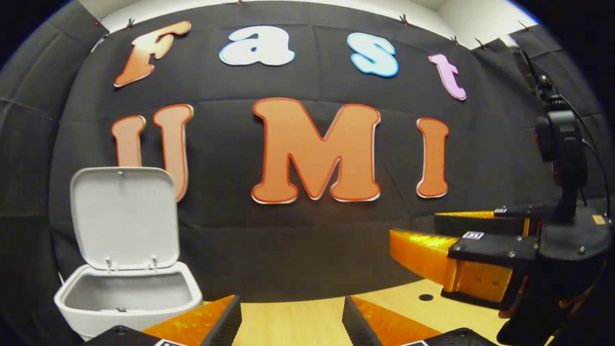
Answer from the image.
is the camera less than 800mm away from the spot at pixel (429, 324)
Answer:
yes
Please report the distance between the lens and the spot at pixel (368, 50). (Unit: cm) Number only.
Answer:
69.5
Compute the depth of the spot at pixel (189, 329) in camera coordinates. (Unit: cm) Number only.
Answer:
7.2
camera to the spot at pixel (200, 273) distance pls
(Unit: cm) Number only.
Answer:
56.8
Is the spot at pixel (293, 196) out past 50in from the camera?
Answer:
no
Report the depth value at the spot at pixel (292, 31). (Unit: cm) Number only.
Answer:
67.0
